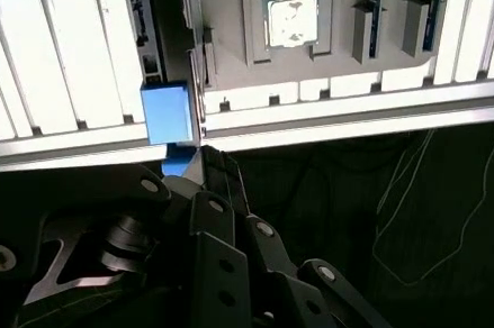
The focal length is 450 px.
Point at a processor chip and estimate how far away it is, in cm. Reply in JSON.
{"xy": [292, 12], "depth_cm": 30.1}
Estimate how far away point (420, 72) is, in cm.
33.9
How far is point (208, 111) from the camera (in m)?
0.363
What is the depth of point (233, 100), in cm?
35.7
